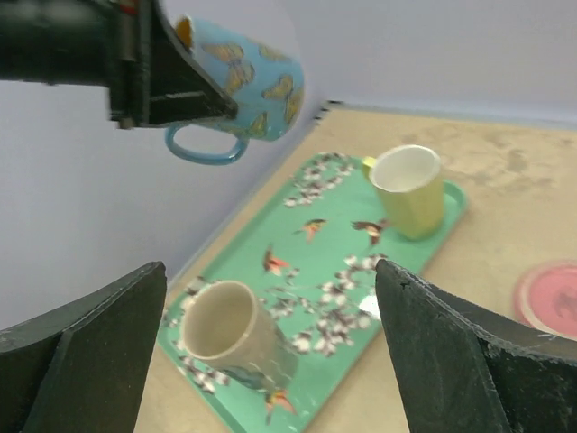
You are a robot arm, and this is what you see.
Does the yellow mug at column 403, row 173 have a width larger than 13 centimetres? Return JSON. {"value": false}
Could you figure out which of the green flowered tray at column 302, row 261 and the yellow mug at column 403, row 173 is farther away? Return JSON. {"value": "green flowered tray"}
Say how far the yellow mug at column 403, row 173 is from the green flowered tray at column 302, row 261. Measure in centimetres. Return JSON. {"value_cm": 20}
